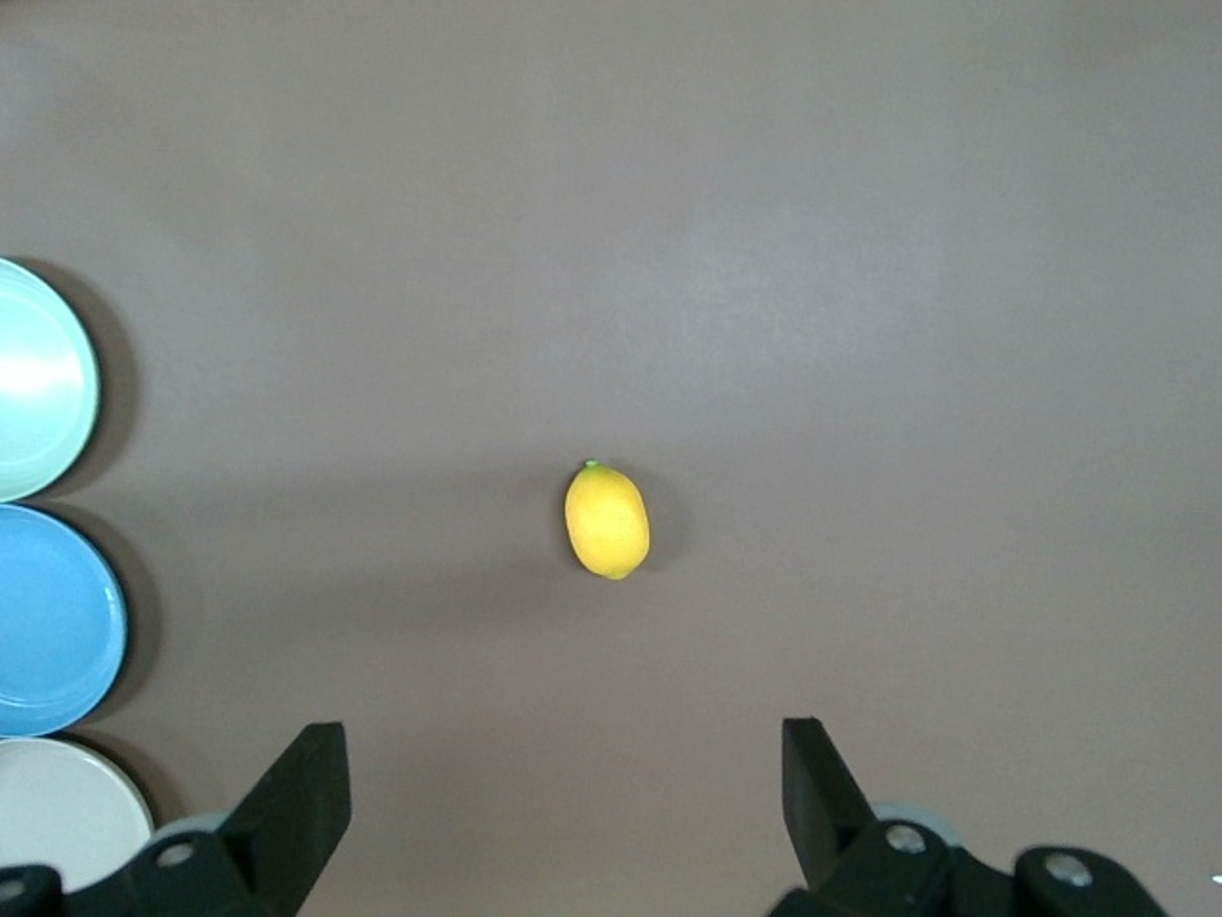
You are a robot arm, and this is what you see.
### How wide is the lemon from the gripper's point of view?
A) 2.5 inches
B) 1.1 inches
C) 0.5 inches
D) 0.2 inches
A

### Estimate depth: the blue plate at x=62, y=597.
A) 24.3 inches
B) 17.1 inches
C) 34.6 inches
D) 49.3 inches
A

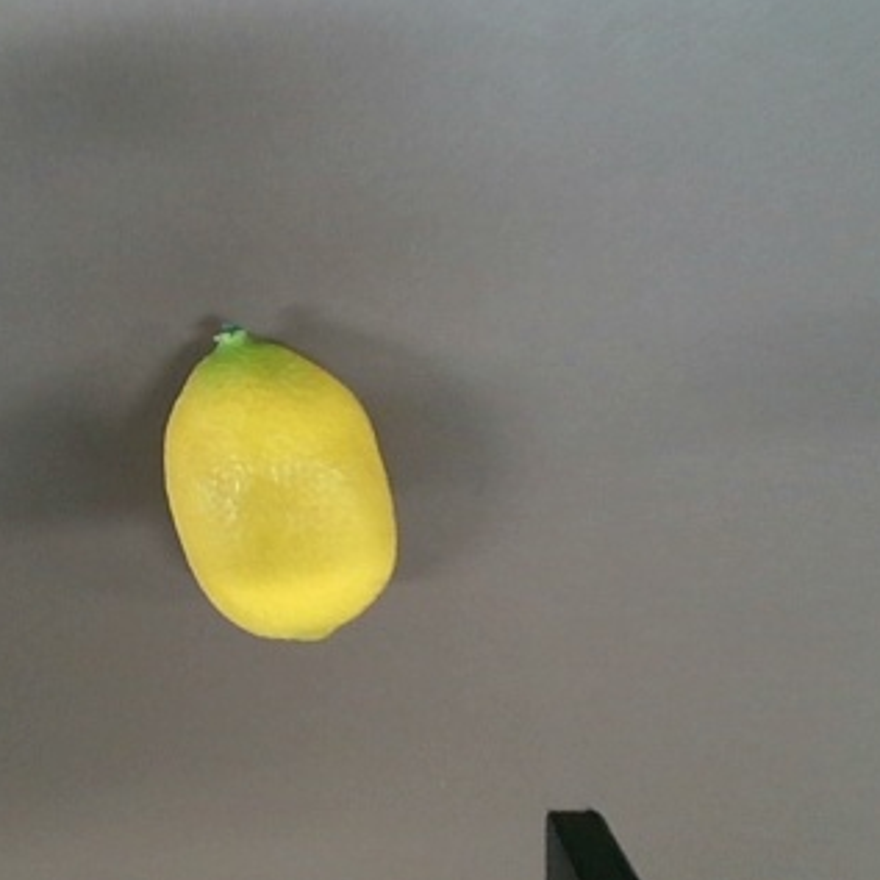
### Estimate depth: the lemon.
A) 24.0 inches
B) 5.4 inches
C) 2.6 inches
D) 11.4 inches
D

